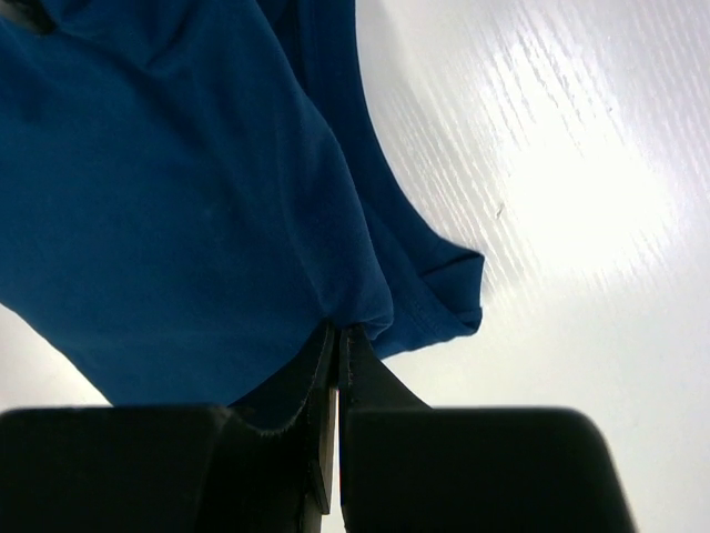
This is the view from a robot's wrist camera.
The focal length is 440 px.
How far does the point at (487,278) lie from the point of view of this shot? 213 mm
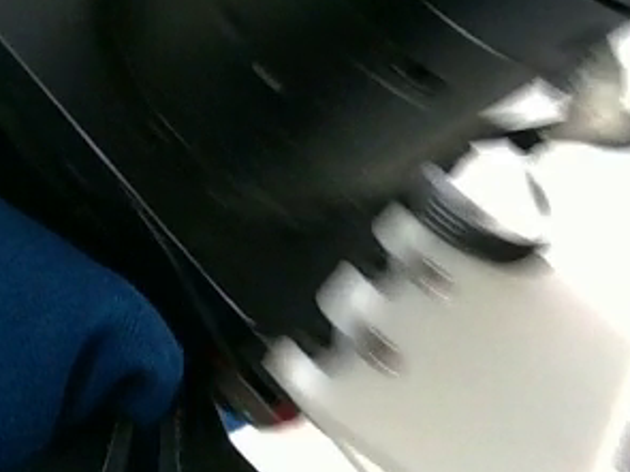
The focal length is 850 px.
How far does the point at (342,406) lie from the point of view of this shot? 125 mm
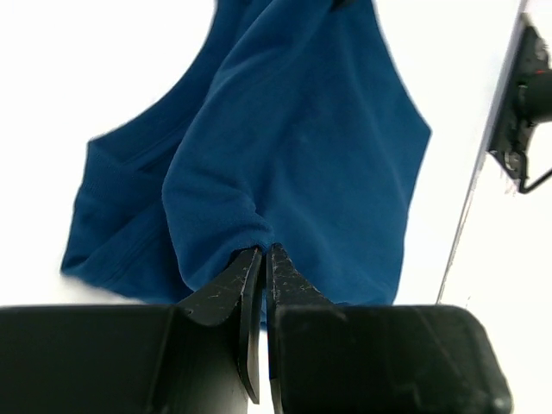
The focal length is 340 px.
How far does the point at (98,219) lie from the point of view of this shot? 168 mm
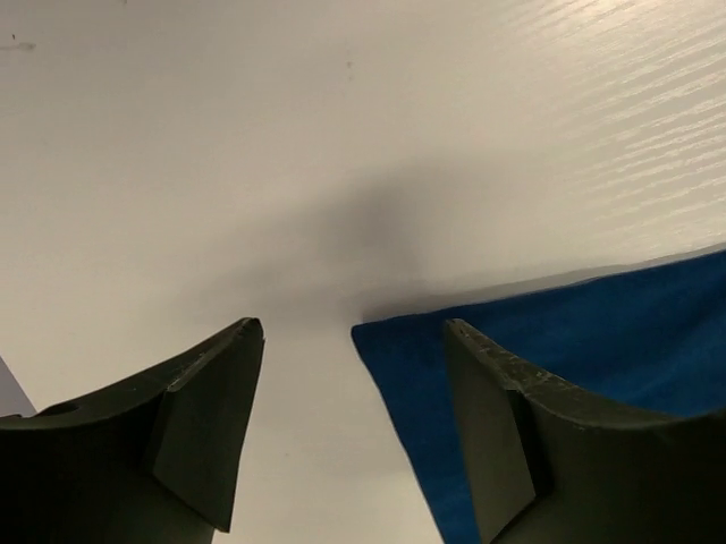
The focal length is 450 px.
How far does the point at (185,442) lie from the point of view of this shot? 89 mm
